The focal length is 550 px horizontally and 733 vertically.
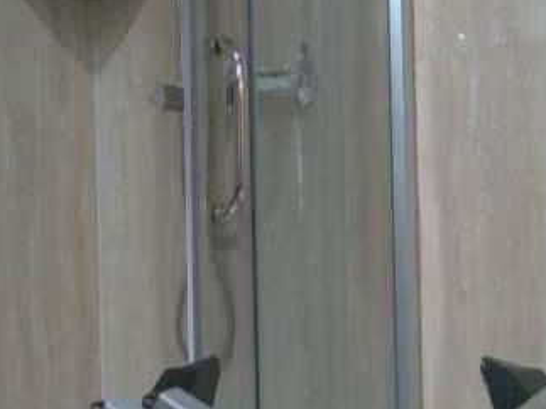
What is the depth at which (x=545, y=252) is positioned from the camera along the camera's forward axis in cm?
81.7

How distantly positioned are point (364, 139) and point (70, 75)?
79.1 centimetres

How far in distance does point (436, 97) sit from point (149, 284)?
2.497 ft

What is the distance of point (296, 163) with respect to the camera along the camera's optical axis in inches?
43.32

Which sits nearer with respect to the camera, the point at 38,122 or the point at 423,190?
the point at 423,190

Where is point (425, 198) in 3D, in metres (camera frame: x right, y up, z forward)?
(0.265, 0.008, 0.929)

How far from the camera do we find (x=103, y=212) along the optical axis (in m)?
1.42

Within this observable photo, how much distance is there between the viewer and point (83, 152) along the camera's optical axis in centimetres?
142.4

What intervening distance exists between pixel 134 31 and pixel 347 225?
2.214 ft

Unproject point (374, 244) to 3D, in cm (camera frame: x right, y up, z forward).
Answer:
(18.7, -5.4, 98.8)

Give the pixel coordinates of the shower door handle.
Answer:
[239, 132]

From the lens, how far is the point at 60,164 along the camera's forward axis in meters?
1.38

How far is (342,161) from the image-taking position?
1029 mm

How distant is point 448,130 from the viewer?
90.1cm

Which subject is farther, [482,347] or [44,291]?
[44,291]

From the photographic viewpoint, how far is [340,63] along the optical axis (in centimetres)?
102.5

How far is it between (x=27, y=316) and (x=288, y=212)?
0.65 metres
